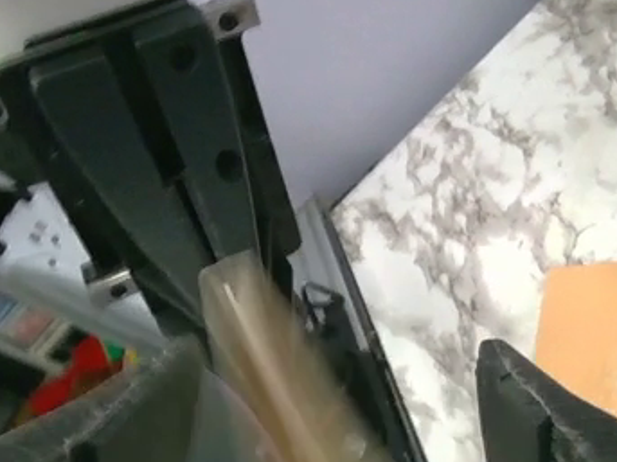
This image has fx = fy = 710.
Along the camera's viewing axis, point (583, 15) is seventy centimetres out.
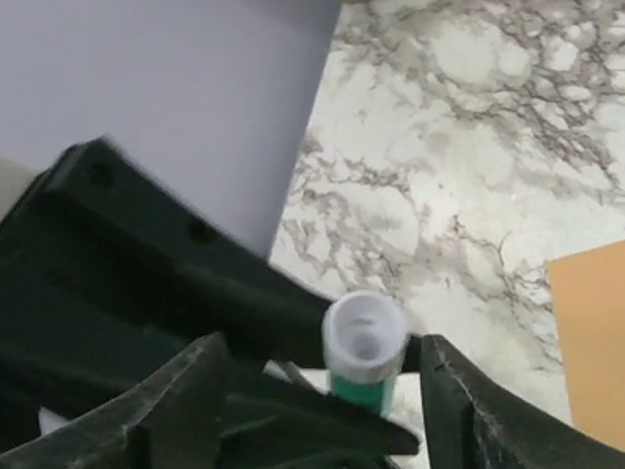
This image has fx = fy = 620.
Along the camera's viewing axis, point (77, 301) is seventeen centimetres out.
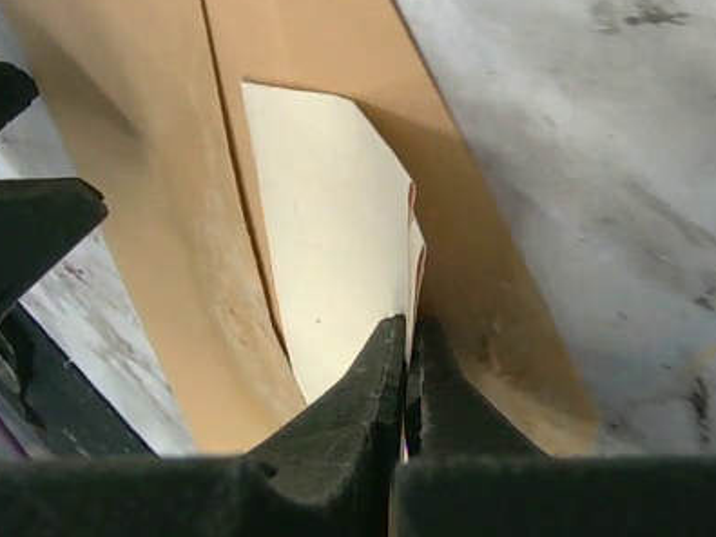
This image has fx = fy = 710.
Along the camera's viewing axis, point (84, 13) is eighteen centimetres out.
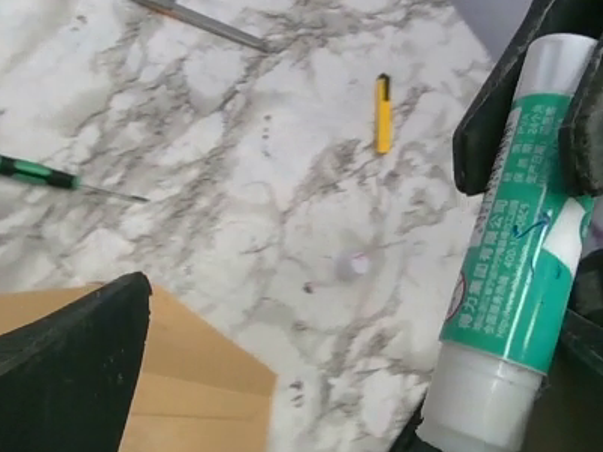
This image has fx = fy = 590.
Along the camera's viewing axis, point (118, 236) is forty-two centimetres out.
